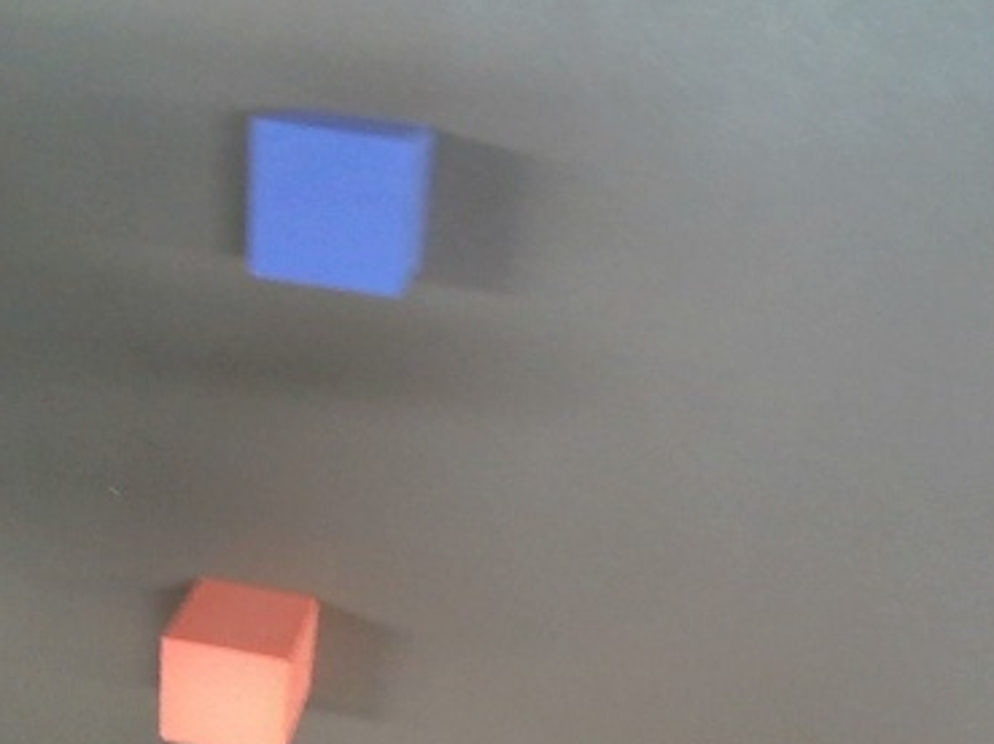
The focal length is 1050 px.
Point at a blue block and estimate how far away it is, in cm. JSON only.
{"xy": [338, 192], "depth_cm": 40.1}
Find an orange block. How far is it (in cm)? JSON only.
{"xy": [241, 640], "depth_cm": 50.5}
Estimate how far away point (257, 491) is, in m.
0.523
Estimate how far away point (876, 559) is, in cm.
51.3
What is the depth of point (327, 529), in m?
0.530
